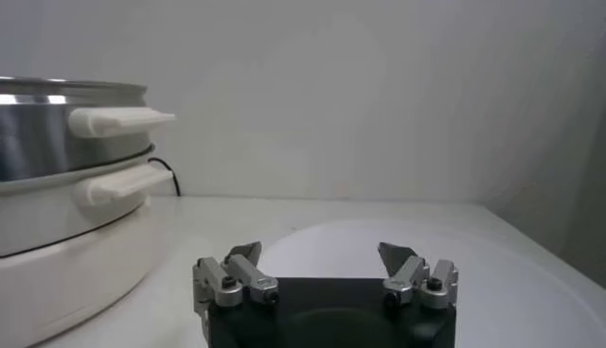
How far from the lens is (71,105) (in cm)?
24.9

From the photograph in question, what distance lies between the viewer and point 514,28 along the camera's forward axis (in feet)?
1.770

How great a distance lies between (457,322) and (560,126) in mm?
497

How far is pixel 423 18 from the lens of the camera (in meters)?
0.546

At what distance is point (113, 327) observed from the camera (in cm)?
29.0

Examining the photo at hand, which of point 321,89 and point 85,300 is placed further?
point 321,89

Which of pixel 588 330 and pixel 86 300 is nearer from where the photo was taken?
pixel 588 330

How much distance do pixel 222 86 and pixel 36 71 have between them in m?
0.398

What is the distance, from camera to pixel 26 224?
0.237m

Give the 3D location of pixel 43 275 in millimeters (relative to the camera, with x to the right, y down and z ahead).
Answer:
(-213, 81, 248)

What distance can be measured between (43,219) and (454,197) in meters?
0.635

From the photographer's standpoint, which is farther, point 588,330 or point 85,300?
point 85,300

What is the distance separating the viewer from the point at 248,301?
0.144 m

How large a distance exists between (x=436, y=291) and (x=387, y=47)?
51.5cm

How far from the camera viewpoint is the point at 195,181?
0.658m

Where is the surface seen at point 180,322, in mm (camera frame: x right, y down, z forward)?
(-122, 142, 297)

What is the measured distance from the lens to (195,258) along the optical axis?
0.415 m
